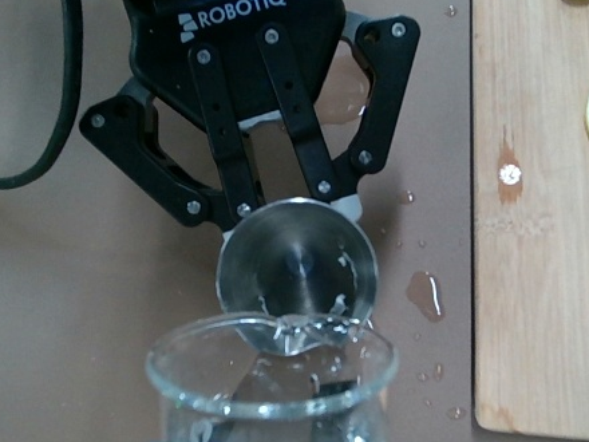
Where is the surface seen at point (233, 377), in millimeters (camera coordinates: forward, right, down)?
(124, -14, 37)

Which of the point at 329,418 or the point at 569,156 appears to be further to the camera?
the point at 569,156

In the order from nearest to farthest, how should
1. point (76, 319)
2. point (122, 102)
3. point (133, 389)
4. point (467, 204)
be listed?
point (122, 102) < point (467, 204) < point (133, 389) < point (76, 319)

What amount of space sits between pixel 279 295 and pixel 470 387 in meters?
0.127

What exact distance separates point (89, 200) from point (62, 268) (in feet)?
0.156

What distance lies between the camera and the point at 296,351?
13.5cm

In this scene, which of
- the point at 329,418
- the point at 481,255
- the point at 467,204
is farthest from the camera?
the point at 467,204

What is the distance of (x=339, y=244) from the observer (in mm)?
160

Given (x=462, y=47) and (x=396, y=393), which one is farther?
(x=462, y=47)

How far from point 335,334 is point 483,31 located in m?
0.216

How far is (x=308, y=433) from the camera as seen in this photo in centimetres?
9.6

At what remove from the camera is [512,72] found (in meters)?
0.268

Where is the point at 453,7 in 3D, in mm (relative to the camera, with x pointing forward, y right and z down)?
(315, 98, -131)

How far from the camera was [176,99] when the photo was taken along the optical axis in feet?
0.608

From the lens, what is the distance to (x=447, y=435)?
23.4 cm

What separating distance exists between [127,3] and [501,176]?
0.181 metres

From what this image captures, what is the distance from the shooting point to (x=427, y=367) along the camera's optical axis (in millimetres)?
247

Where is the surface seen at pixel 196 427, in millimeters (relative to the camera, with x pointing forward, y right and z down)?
(97, -18, 39)

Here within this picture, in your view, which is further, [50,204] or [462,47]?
[50,204]

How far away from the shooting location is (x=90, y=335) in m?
0.314

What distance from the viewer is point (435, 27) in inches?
12.36

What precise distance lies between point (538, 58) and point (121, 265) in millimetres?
267

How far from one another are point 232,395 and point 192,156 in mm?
241
